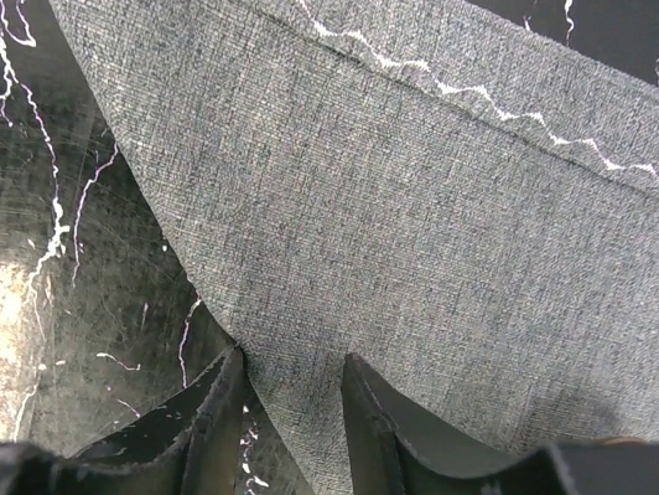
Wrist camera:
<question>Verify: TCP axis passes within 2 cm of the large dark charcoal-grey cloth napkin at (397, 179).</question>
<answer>no</answer>
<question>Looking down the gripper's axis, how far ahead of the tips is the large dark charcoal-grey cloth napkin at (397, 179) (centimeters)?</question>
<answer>approx. 4.4 cm</answer>
